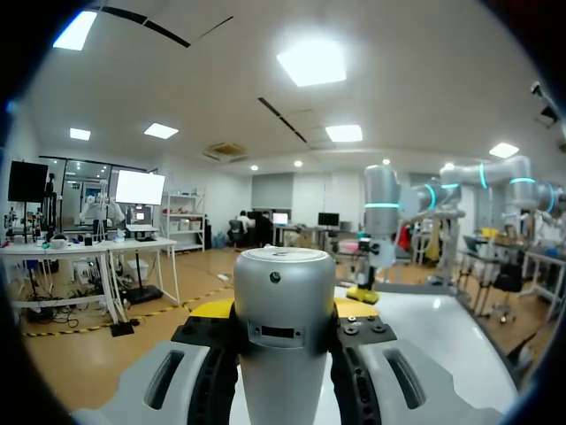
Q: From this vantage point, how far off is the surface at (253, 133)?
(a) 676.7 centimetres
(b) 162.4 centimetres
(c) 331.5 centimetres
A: c
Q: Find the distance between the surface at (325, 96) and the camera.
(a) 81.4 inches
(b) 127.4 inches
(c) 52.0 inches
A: a
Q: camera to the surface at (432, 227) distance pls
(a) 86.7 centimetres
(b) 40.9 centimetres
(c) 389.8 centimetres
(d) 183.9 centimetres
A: c
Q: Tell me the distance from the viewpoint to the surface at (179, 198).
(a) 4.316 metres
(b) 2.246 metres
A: a
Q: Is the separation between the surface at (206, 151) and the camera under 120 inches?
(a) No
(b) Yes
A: a
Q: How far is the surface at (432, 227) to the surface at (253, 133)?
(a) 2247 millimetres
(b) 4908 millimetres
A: b
